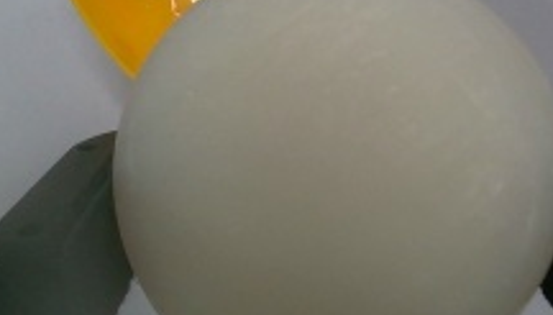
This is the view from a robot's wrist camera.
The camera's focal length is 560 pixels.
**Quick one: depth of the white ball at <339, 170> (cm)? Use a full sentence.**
The distance from the camera to the white ball at <339, 170> is 6.8 centimeters.

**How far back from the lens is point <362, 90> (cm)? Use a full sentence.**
The distance between the lens and point <362, 90> is 6.8 centimeters.

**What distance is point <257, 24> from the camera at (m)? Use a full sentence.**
The distance from the camera to point <257, 24> is 0.071 meters.

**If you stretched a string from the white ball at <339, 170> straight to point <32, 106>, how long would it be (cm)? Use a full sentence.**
The 3D distance between the white ball at <339, 170> and point <32, 106> comes to 16.4 centimeters.

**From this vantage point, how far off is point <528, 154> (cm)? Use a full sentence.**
In this image, the depth of point <528, 154> is roughly 7.1 centimeters.

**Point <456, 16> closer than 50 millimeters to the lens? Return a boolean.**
False

